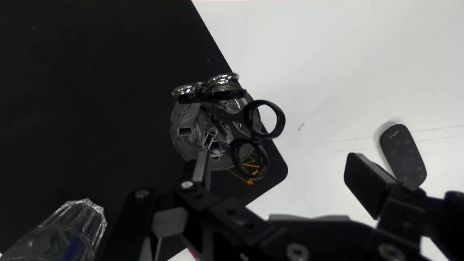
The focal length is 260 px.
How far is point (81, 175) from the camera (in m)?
0.34
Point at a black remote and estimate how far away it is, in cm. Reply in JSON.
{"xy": [398, 146], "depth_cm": 41.9}
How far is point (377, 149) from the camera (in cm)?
42.1
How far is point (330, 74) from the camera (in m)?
0.38
